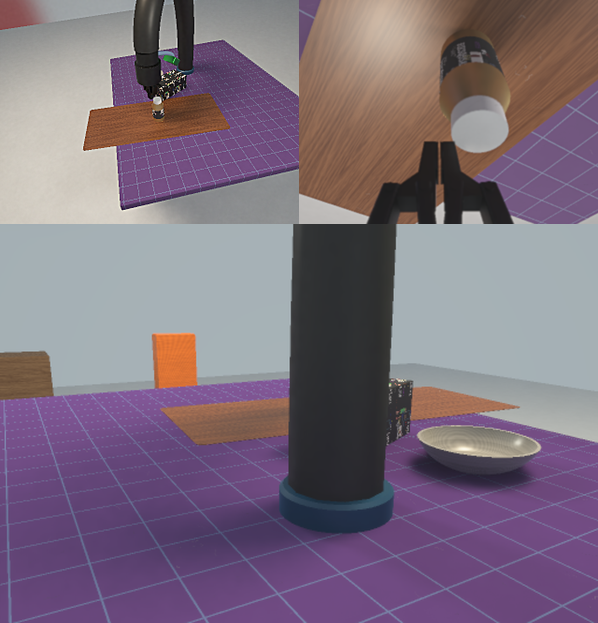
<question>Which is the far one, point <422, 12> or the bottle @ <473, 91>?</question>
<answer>Point <422, 12>.</answer>
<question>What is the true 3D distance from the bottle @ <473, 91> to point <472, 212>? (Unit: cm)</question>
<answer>155.1 cm.</answer>
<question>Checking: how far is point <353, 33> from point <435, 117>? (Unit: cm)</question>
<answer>10.4 cm.</answer>
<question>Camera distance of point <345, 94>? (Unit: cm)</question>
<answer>22.5 cm.</answer>
